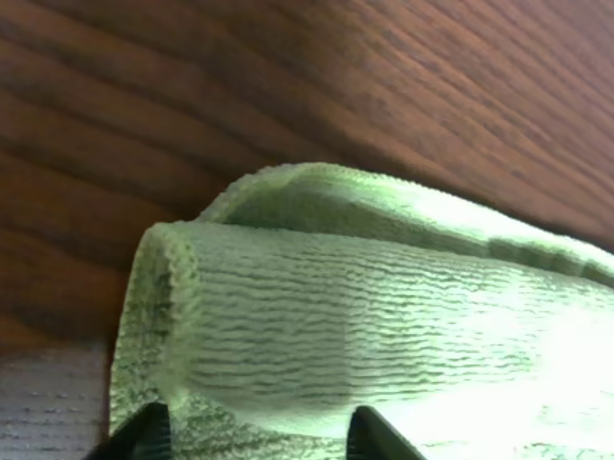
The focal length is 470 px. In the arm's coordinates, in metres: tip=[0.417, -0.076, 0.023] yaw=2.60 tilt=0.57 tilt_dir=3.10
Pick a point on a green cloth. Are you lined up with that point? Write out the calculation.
Green cloth: at (349, 291)
Going straight down, the gripper lands at: (251, 427)
Error right in the image ~ 0.026 m
Error up in the image ~ 0.024 m
Image right, in the arm's axes = (cos(yaw), sin(yaw)) = (cos(2.60), sin(2.60)) = (-0.857, 0.516)
Image up, in the arm's axes = (-sin(yaw), cos(yaw)) = (-0.516, -0.857)
Move = error right * image right + error up * image up = 0.026 * (-0.857, 0.516) + 0.024 * (-0.516, -0.857) = (-0.035, -0.007) m
Target = tip + move = (0.417, -0.076) + (-0.035, -0.007) = (0.382, -0.083) m
Length of the move = sqrt((-0.035)**2 + (-0.007)**2) = 0.036 m
Lined up (within 0.02 m)? 0.036 >= 0.02, so no
